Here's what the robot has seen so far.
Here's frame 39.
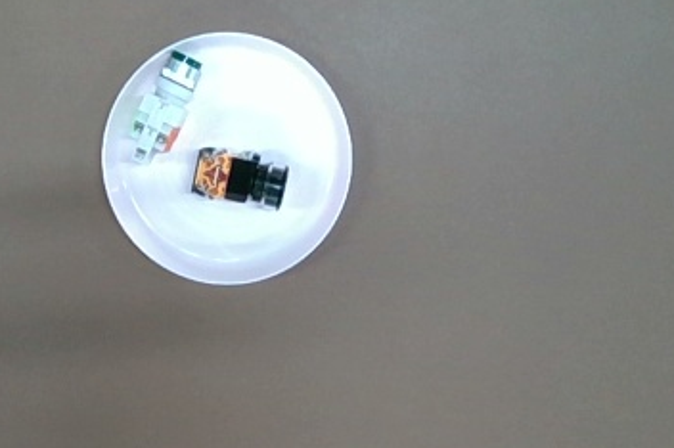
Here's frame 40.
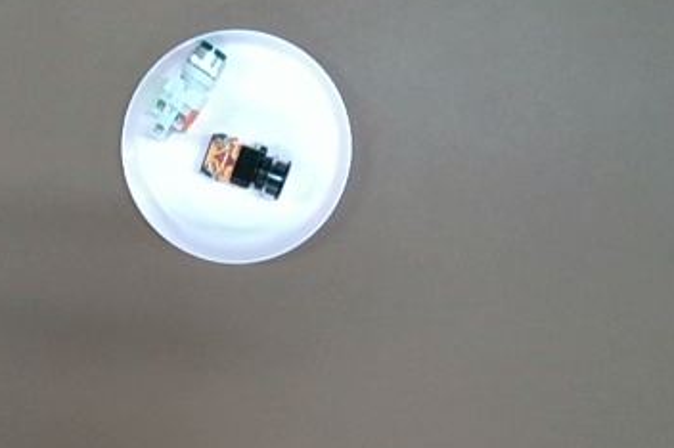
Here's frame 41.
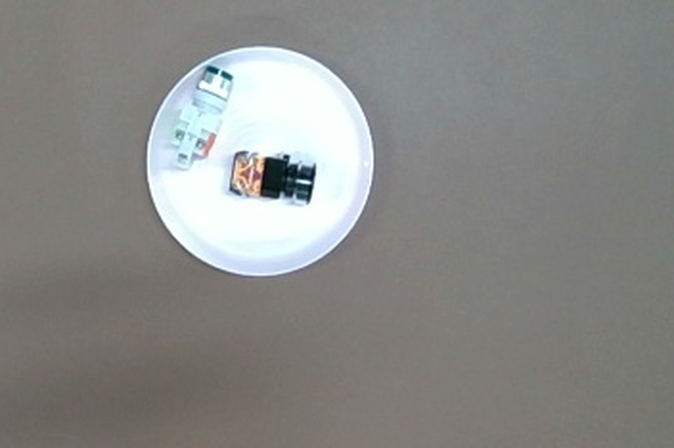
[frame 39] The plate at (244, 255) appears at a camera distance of 57 cm.
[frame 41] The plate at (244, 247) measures 18 cm across.
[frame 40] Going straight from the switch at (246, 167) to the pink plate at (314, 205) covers 7 cm.
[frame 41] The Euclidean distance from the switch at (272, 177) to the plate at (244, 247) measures 7 cm.
